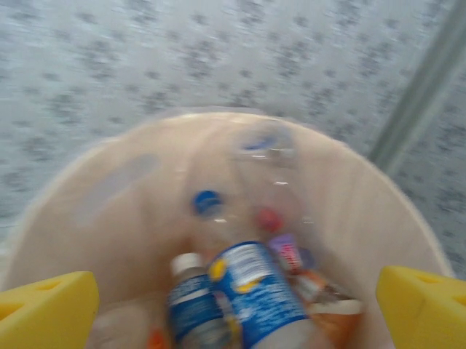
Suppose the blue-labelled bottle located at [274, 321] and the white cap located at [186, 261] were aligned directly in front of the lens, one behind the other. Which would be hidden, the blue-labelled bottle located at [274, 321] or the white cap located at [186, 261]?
the white cap
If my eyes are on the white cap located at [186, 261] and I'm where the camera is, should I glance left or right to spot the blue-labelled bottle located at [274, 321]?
right
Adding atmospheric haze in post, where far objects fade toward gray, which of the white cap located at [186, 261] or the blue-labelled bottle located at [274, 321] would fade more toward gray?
the white cap
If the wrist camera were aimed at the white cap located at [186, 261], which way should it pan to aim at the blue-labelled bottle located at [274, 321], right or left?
right
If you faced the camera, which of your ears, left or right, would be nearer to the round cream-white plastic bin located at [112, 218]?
right
